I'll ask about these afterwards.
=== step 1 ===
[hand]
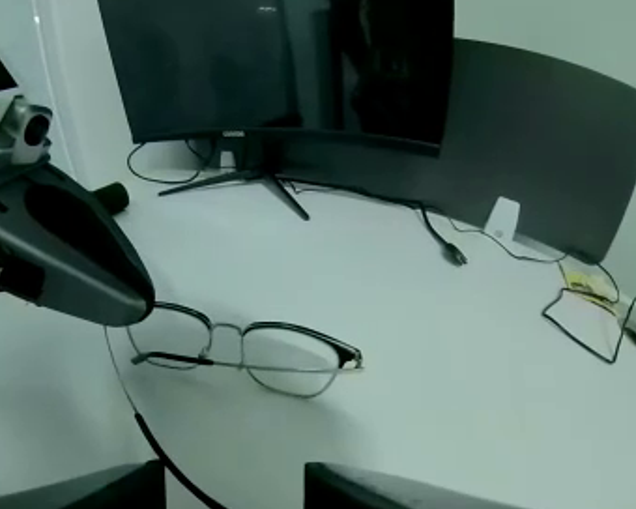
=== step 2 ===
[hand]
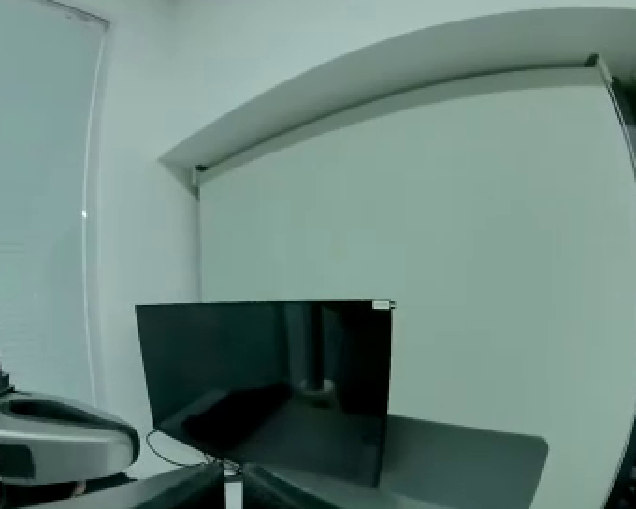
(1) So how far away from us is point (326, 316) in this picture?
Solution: It's about 433 millimeters away.
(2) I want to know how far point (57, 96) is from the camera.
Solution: Depth: 690 millimeters.
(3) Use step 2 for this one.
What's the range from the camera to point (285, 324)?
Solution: Looks like 459 millimeters.
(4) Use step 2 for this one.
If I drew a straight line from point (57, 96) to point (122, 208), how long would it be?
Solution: Roughly 482 millimeters in a straight line.
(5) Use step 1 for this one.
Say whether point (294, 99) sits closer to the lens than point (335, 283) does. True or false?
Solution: False.
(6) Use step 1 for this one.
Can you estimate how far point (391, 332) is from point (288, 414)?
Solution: About 110 millimeters.
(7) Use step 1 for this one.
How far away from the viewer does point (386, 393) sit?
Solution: I'd estimate 170 millimeters.
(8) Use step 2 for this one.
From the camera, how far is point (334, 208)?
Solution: 828 millimeters or so.
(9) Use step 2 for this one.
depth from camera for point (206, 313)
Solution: 531 millimeters or so.
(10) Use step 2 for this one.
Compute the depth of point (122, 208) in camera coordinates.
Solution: It's about 852 millimeters away.
